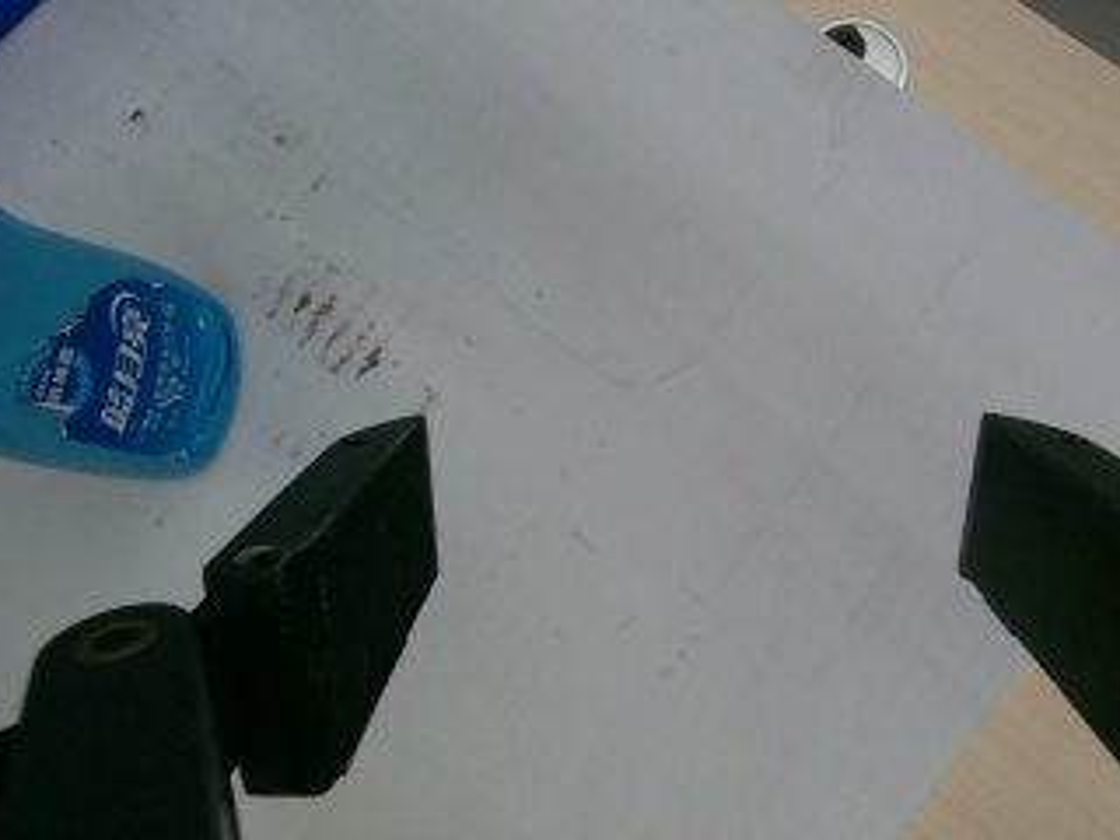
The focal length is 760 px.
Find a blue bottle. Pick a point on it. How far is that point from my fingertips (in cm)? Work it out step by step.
Where the fingertips would meet: pixel (689, 463), depth ≈ 11.2 cm
Blue bottle: pixel (61, 348), depth ≈ 25.1 cm
Forward = object depth − fingertip depth = 25.1 − 11.2 = 13.9 cm
Right of the fingertips ≈ -19.8 cm
Down from the fingertips ≈ -3.0 cm
Total distance = √(forward² + right² + down²) = √(13.9² + (-19.8)² + (-3.0)²) = 24.4 cm
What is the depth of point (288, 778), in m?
0.073
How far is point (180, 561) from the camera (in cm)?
34.4
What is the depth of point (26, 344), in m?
0.238
